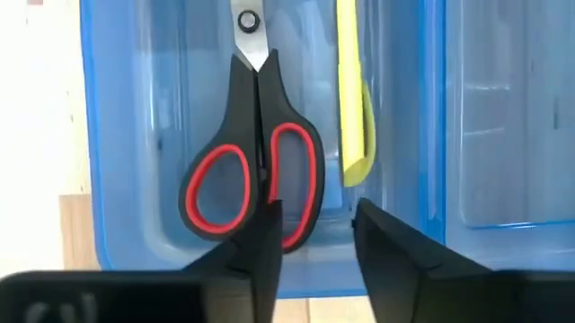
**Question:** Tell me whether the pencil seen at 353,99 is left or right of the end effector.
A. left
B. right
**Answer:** B

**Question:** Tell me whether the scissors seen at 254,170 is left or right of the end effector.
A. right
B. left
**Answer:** B

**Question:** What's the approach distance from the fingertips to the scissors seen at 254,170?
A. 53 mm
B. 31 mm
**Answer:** B

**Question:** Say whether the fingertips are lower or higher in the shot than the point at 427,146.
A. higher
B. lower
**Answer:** B

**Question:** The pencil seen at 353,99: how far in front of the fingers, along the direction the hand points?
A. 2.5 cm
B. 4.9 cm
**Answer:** B

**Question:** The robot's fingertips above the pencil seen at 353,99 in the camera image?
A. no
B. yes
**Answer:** A

